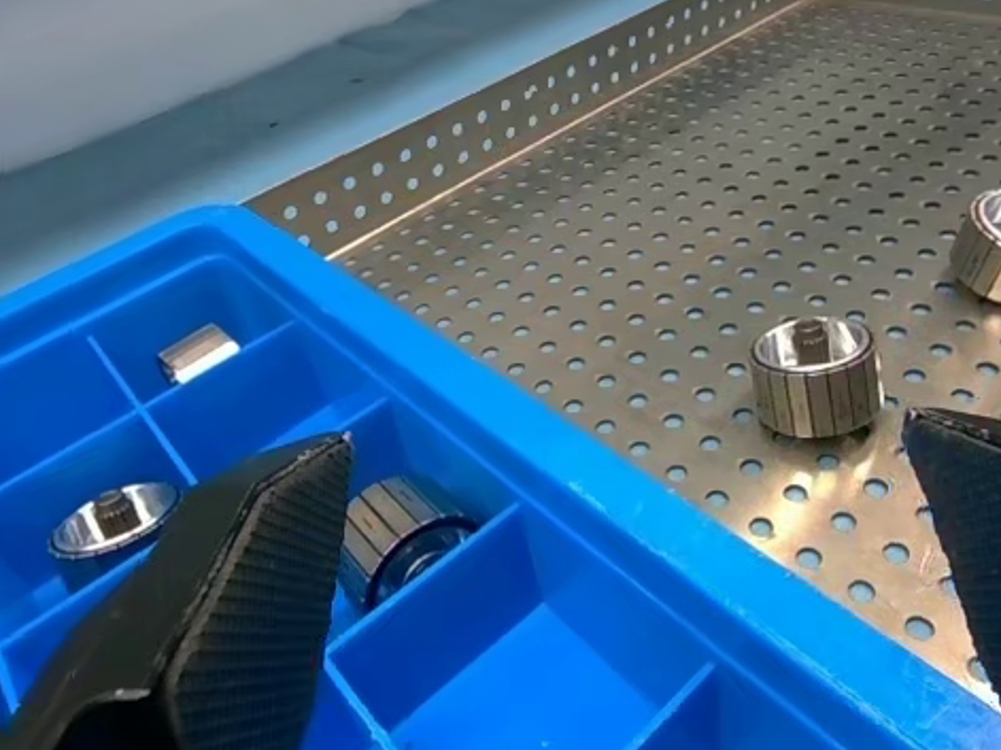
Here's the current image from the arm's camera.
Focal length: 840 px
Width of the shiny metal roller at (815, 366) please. 3.5 centimeters.
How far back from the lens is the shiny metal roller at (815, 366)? 23.0 centimeters.
